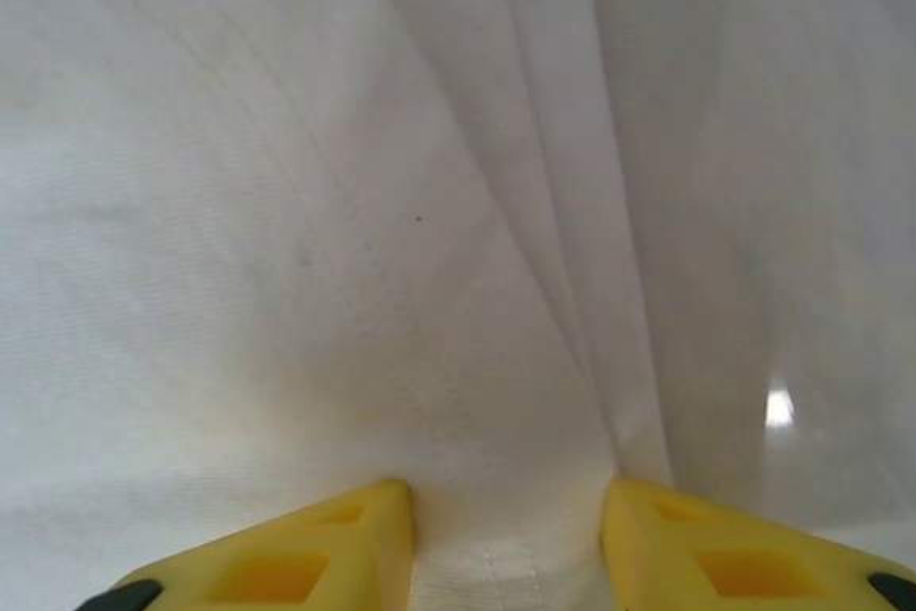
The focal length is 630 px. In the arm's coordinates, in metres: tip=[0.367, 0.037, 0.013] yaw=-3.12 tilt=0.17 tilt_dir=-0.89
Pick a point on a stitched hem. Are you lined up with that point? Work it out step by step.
Stitched hem: at (508, 578)
Where the gripper would land: (510, 513)
Error right in the picture ≈ 0.000 m
Error up in the picture ≈ -0.010 m
Picture right, in the arm's axes = (cos(yaw), sin(yaw)) = (cos(-3.12), sin(-3.12)) = (-1.000, -0.022)
Picture up, in the arm's axes = (-sin(yaw), cos(yaw)) = (0.022, -1.000)
Move = error right × picture right + error up × picture up = 0.000 × (-1.000, -0.022) + (-0.010) × (0.022, -1.000) = (0.000, 0.010) m
Target = tip + move = (0.367, 0.037) + (0.000, 0.010) = (0.367, 0.047) m
Distance to move = √(0.000² + 0.010²) = 0.010 m
Lined up (within 0.02 m)? 0.010 < 0.02, so yes
